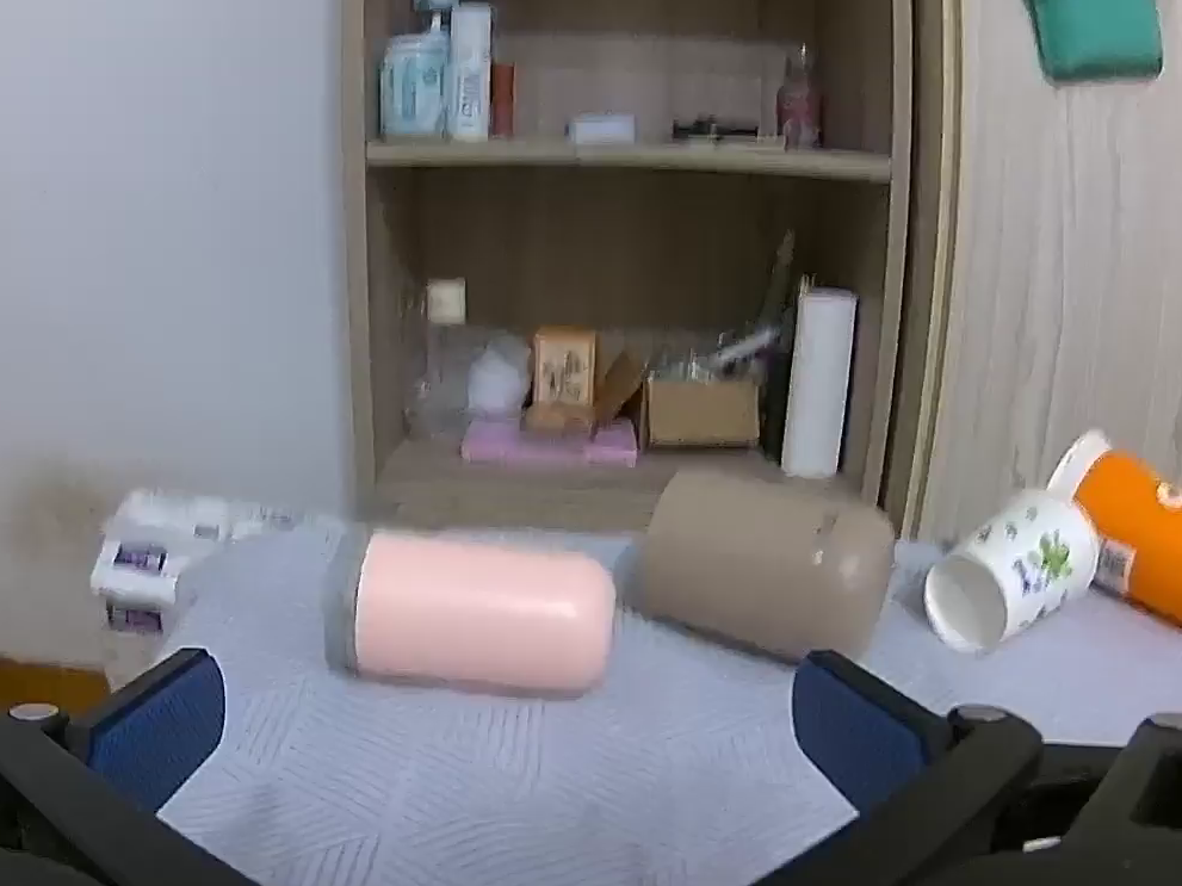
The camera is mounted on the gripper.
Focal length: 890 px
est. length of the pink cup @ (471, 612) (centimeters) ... 10.4
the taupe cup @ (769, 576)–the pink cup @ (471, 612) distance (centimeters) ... 12.7
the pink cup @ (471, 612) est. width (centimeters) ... 6.1
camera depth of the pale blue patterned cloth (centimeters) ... 30.5
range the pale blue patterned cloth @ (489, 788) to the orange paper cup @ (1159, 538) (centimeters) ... 38.2
